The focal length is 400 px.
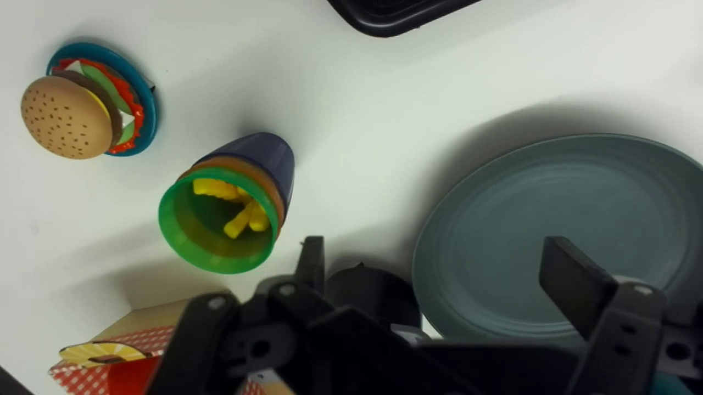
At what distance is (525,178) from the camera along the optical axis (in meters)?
0.334

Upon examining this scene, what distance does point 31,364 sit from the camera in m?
0.577

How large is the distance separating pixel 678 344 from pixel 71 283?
22.21 inches

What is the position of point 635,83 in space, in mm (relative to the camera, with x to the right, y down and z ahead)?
(207, -85, 296)

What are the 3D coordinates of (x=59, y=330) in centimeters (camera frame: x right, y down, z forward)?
(-38.4, 17.3, 52.7)

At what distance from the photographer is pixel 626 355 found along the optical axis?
8.3 centimetres

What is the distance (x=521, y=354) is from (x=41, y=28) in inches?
16.15

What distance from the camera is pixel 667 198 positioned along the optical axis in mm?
320

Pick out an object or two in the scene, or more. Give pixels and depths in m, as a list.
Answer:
- plate [550, 220]: 0.354 m
- toy burger [68, 117]: 0.291 m
- black tray [384, 24]: 0.270 m
- teal dish [148, 105]: 0.337 m
- black pot [367, 291]: 0.358 m
- red-checked basket [83, 379]: 0.419 m

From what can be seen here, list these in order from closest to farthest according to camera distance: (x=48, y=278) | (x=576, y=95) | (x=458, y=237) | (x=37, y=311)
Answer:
1. (x=576, y=95)
2. (x=458, y=237)
3. (x=48, y=278)
4. (x=37, y=311)

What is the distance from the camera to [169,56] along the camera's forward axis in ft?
1.066

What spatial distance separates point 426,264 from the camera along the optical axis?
0.368 metres

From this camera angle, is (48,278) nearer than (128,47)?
No

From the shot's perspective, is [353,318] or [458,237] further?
[458,237]

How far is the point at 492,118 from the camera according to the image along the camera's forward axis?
1.051 ft

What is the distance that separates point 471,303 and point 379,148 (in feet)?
0.607

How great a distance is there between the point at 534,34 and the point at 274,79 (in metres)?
0.197

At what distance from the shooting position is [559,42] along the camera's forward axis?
287mm
